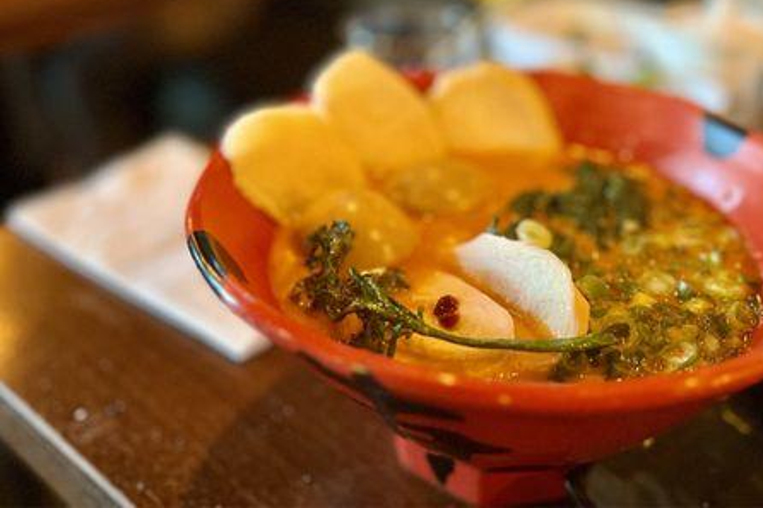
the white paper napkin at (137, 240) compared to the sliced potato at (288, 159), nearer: the sliced potato
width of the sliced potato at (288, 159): 5.1cm
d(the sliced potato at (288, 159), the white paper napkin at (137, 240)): 14.1cm
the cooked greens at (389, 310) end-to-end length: 9.7cm
